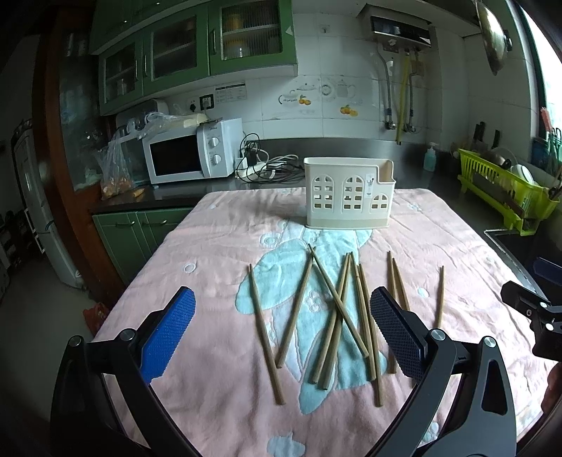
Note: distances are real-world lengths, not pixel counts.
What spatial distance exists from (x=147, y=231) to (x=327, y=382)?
0.945 meters

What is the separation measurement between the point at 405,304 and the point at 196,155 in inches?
35.63

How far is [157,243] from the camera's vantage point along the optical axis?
0.868 m

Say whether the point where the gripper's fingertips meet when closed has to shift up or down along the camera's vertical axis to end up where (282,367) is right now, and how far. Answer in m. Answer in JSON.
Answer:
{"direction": "down", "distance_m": 0.125}

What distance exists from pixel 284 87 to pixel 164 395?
126.0 cm

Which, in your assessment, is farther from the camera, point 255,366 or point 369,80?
point 369,80

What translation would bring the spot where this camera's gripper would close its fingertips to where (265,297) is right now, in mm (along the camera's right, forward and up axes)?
(-26, 177, -68)

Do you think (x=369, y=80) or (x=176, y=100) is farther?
(x=176, y=100)

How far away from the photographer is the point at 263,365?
21.2 cm

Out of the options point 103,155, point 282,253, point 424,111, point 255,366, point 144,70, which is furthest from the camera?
point 424,111

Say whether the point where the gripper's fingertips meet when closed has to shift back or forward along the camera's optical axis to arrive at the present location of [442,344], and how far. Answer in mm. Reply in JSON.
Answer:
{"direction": "back", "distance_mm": 76}

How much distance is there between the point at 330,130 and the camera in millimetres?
1096

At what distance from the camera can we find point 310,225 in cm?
47.3

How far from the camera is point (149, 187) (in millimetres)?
922

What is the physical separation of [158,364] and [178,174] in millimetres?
985

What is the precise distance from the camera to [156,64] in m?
0.670

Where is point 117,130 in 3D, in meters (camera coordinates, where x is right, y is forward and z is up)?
(-0.938, 0.865, 0.544)

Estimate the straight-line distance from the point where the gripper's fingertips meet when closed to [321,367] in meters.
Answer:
0.147

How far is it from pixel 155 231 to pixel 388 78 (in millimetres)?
1423

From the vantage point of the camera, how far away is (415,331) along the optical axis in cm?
6.5

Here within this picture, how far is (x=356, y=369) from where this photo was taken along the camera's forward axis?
19.7 centimetres

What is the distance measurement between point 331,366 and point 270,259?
0.218 m

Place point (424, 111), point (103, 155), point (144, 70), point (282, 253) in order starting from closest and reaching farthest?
1. point (282, 253)
2. point (144, 70)
3. point (103, 155)
4. point (424, 111)

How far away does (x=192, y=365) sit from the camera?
0.205 m

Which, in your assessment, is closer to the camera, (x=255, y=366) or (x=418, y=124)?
(x=255, y=366)

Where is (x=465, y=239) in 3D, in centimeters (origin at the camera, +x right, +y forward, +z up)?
(42.9, 37.7, -2.8)

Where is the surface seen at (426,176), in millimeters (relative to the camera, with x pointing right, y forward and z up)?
(703, 875, 250)
